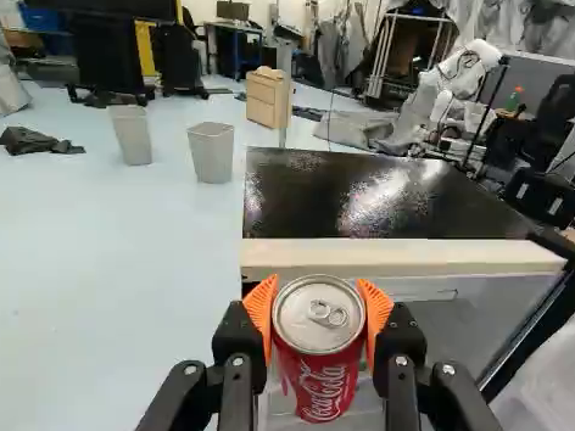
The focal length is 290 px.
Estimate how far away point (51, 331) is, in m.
1.036
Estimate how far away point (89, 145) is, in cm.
247.5
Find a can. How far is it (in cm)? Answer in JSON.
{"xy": [317, 309], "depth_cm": 17.7}
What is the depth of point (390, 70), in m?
5.158
